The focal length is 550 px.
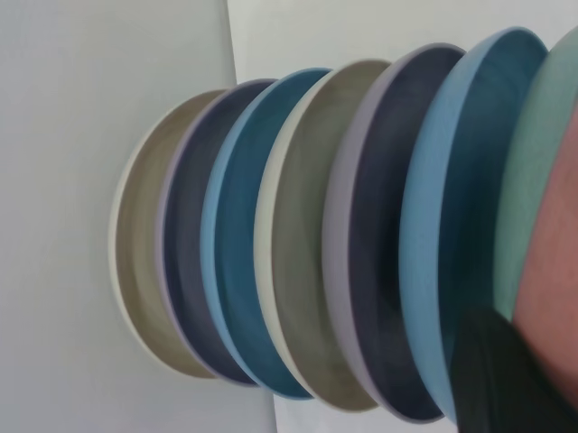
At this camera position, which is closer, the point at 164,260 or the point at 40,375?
the point at 164,260

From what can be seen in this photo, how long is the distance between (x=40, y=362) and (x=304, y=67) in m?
0.291

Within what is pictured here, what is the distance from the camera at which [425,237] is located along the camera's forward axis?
8.42 inches

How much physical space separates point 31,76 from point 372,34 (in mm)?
242

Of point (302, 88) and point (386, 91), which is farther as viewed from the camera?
point (302, 88)

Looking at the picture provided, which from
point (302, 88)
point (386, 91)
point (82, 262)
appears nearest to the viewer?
point (386, 91)

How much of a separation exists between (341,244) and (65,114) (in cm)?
25.6

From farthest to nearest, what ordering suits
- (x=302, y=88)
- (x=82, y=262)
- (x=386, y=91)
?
1. (x=82, y=262)
2. (x=302, y=88)
3. (x=386, y=91)

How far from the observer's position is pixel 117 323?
0.407 m

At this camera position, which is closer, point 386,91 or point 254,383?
point 386,91

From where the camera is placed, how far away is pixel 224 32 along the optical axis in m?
0.497

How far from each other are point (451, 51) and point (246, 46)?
0.230m

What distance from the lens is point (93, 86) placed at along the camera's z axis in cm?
41.3

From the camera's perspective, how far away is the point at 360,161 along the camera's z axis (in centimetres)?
24.3

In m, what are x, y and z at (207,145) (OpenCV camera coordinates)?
(-0.051, -0.045, 0.321)

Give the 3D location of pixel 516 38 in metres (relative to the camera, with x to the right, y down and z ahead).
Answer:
(0.106, -0.089, 0.269)

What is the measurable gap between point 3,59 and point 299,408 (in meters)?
0.364

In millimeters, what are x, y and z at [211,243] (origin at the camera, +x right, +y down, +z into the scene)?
(-43, 10, 282)

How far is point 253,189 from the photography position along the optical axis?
29.9cm

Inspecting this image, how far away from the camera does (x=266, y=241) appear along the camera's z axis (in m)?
0.267

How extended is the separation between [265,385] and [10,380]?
0.553 feet

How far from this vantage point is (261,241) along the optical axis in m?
0.269

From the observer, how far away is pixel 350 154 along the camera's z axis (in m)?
0.246
